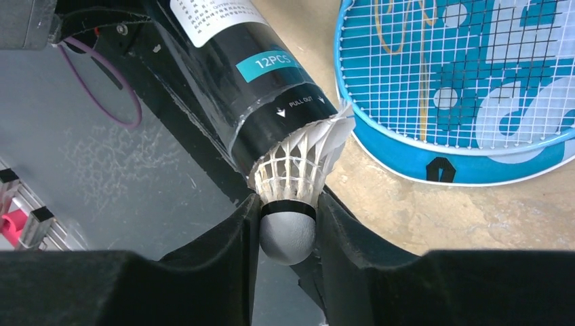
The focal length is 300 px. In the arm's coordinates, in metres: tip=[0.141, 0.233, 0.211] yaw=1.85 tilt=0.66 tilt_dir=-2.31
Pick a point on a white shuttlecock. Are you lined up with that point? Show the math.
White shuttlecock: at (290, 173)
Going straight down, the gripper lands at: (289, 197)
Error right in the image ~ 0.002 m
Error up in the image ~ 0.016 m
Image right, in the arm's axes = (cos(yaw), sin(yaw)) = (cos(1.85), sin(1.85)) = (-0.276, 0.961)
Image up, in the arm's axes = (-sin(yaw), cos(yaw)) = (-0.961, -0.276)
Move = error right * image right + error up * image up = 0.002 * (-0.276, 0.961) + 0.016 * (-0.961, -0.276) = (-0.016, -0.002) m
New position = tip + move = (0.141, 0.233) + (-0.016, -0.002) = (0.125, 0.231) m
Distance to move = sqrt((-0.016)**2 + (-0.002)**2) = 0.016 m
Lined up (within 0.02 m)? 0.016 < 0.02, so yes
